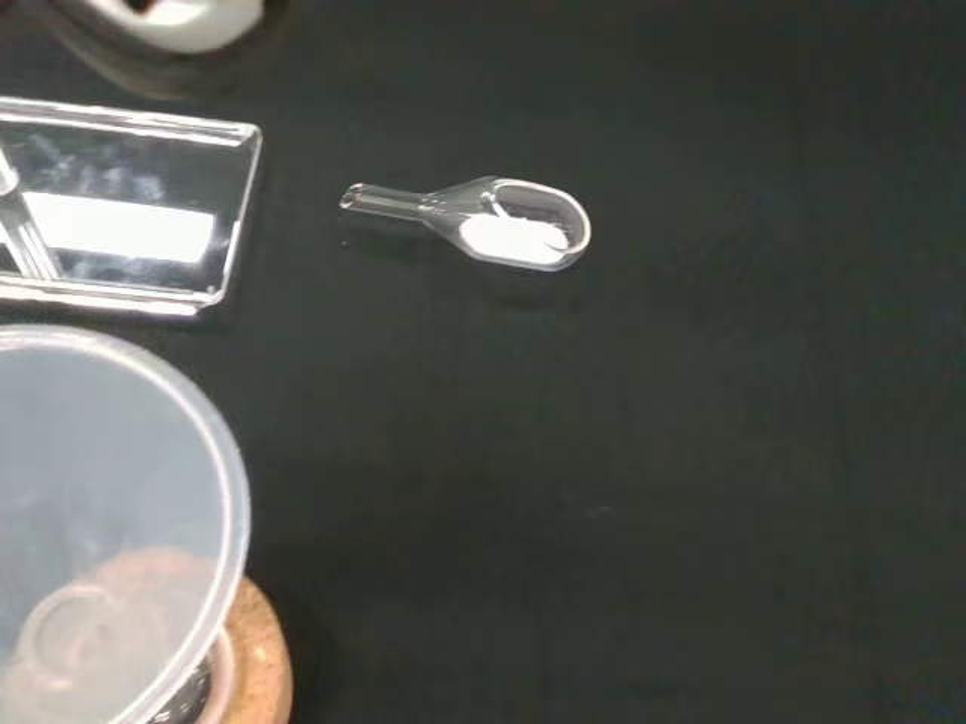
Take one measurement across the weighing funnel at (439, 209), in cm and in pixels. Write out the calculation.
Real span ≈ 10.9 cm
Opposite edges: (346, 192), (590, 237)
Span in pixels = √((590 − 346)² + (237 − 192)²) = 248 px
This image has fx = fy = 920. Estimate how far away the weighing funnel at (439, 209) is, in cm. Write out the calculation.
Depth = focal length × real span ÷ span in pixels = 920 × 10.9 ÷ 248 = 40.4 cm
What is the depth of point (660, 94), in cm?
46.0
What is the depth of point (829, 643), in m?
0.327
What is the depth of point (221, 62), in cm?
43.8
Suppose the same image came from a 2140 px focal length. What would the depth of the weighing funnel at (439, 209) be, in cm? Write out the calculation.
Depth = focal length × real span ÷ span in pixels = 2140 × 10.9 ÷ 248 = 94.1 cm
